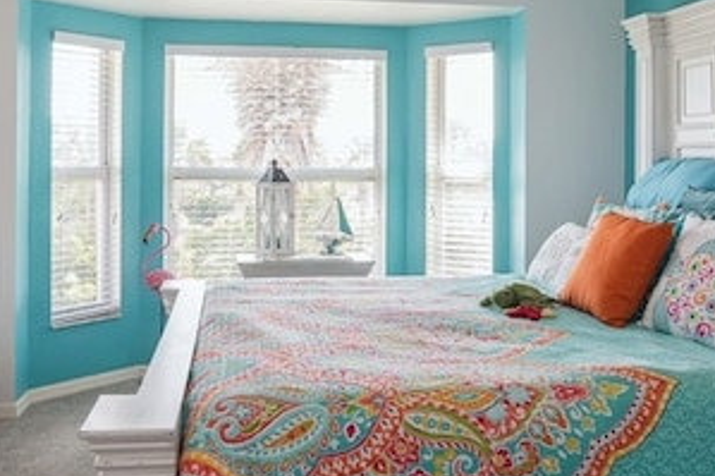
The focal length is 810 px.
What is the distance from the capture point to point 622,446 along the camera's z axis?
1.96 m

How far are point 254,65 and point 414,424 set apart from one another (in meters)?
3.49

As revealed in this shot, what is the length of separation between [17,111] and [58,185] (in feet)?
1.94

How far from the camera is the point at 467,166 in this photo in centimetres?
490

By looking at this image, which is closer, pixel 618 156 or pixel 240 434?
pixel 240 434

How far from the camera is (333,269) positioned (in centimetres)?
459

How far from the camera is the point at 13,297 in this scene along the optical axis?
4087mm

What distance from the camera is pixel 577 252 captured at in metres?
3.13

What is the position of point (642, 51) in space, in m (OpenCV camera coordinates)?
(1.42, -0.93, 3.91)

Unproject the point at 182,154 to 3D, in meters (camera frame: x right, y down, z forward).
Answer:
(-1.05, -0.52, 4.95)

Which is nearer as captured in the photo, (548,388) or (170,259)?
(548,388)

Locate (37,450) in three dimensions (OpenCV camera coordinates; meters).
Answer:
(-1.39, 0.91, 3.72)

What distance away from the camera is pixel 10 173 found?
4.00 metres

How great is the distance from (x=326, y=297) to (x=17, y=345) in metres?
1.94

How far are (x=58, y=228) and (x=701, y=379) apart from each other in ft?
11.7

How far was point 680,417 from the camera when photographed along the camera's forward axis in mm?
1987

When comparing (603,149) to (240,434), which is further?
(603,149)

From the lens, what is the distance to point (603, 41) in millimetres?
4442

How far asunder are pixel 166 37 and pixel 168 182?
874mm

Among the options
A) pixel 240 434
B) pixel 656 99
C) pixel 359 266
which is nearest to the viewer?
pixel 240 434

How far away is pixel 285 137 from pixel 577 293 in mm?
2643

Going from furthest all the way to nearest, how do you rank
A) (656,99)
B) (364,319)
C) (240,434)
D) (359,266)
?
1. (359,266)
2. (656,99)
3. (364,319)
4. (240,434)

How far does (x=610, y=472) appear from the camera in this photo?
1.95 meters
